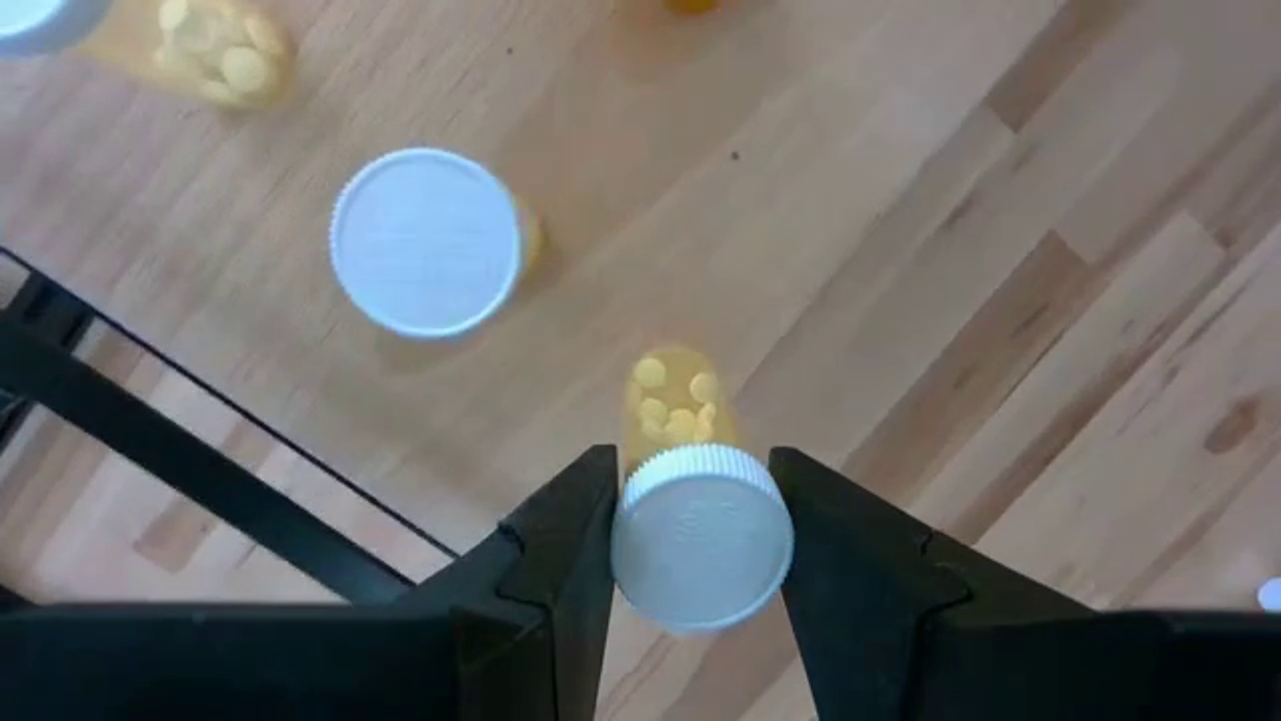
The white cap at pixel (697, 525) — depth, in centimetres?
Approximately 8.7 cm.
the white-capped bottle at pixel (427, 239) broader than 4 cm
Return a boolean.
False
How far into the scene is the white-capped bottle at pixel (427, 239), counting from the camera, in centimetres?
9.0 cm or so.
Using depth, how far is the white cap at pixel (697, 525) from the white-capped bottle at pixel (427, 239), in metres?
~0.054 m
